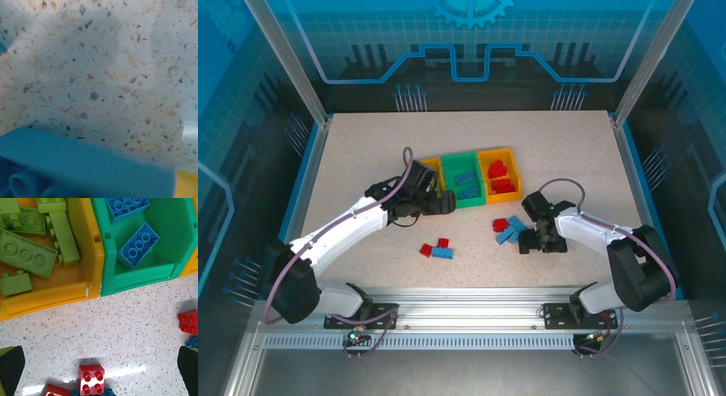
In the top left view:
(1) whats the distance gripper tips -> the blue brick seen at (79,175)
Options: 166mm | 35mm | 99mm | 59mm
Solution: 35mm
